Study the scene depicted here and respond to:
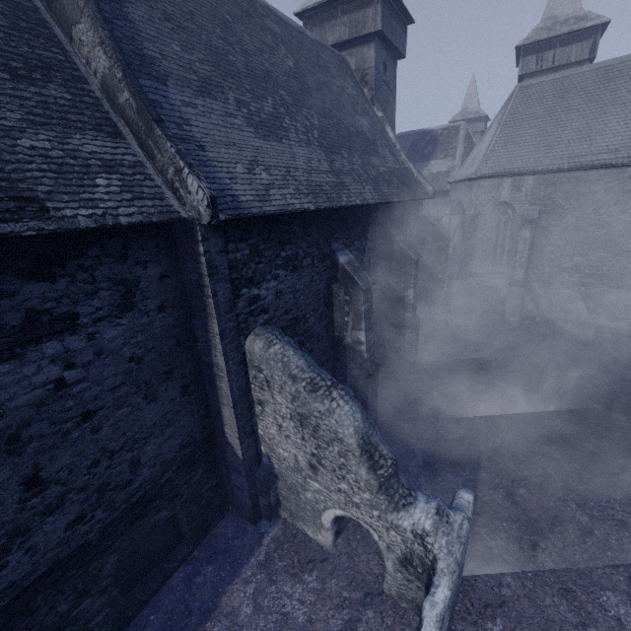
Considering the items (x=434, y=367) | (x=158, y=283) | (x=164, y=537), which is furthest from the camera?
(x=434, y=367)

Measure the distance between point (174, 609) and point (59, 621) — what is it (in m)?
1.96

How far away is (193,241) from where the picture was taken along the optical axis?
528 cm

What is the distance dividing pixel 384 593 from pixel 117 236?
7.85 metres

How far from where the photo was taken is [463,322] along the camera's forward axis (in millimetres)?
17953

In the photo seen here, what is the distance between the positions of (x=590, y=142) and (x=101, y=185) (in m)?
19.3

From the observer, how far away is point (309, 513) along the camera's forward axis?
271 inches

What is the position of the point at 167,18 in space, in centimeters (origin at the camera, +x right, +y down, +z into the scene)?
(-301, -603, 640)

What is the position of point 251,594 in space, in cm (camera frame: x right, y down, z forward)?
(-124, 542, 614)

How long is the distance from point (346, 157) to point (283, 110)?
8.68 feet

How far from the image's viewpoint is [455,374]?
13000mm

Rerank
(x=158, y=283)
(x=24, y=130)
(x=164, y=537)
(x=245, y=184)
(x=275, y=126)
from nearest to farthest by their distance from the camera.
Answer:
(x=24, y=130) → (x=158, y=283) → (x=245, y=184) → (x=164, y=537) → (x=275, y=126)

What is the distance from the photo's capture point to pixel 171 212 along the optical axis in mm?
4824

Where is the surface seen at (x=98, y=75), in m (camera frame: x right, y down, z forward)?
(-3.64, -4.02, 5.28)

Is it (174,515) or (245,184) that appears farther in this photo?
(174,515)

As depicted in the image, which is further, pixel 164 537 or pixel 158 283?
pixel 164 537

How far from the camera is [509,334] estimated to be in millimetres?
16109

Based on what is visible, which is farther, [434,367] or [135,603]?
[434,367]

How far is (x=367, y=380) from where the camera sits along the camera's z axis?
9391 mm

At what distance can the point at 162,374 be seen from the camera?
5.66 meters

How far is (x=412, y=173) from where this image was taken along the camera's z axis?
15.0 m

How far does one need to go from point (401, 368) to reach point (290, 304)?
25.9ft

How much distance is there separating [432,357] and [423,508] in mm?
9747
